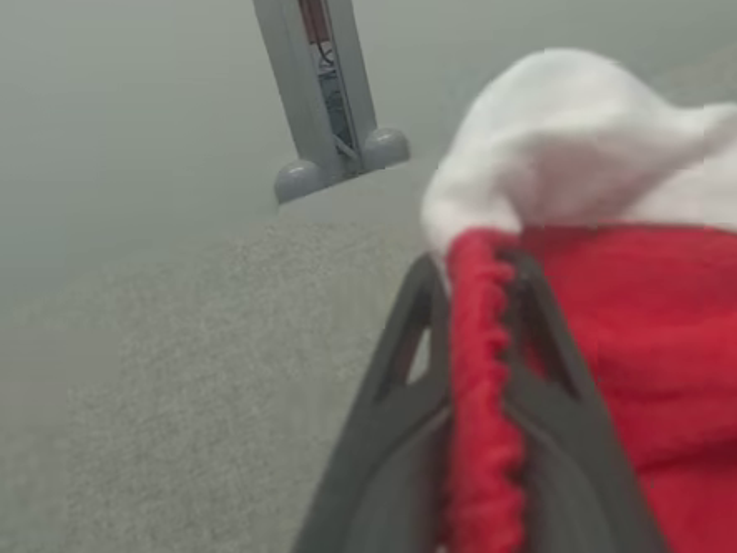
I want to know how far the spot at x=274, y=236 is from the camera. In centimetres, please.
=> 36.0 centimeters
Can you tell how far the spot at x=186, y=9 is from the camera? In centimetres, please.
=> 58.4 centimeters
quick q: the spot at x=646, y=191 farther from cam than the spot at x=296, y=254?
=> No
